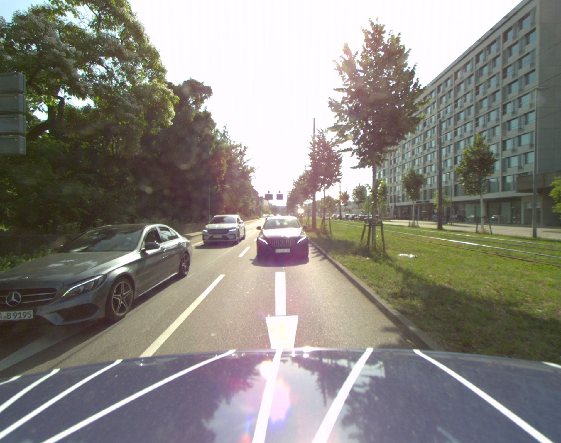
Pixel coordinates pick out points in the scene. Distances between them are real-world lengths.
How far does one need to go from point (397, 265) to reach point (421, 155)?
224 feet

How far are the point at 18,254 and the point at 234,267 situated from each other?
26.8 ft

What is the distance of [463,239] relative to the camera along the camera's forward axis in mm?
14902

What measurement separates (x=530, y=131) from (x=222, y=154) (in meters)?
42.9

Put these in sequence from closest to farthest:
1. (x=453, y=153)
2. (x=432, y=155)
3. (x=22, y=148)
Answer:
(x=22, y=148), (x=453, y=153), (x=432, y=155)

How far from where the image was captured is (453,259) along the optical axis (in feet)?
29.1

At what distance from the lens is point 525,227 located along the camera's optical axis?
109ft

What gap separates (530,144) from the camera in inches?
1462

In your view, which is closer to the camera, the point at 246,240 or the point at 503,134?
the point at 246,240

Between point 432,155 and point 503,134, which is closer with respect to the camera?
point 503,134

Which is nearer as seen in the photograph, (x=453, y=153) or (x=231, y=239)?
(x=231, y=239)

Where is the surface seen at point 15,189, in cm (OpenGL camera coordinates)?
(-1161, 139, -1160)

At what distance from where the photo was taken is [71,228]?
34.9 ft

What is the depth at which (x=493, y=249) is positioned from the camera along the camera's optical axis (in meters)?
10.9

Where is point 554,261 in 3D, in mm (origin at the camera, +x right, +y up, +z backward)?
(8474, -1243, -8325)

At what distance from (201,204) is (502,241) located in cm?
2441

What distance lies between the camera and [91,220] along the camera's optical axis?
1223 cm

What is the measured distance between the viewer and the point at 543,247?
11768mm

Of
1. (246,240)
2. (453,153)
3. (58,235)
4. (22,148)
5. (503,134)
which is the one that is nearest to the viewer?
(22,148)

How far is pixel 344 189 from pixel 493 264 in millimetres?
52197

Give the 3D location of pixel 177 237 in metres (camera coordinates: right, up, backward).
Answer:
(-7.45, -1.14, -19.32)

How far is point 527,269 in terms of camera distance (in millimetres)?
7367

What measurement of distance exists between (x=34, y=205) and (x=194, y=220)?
647 inches
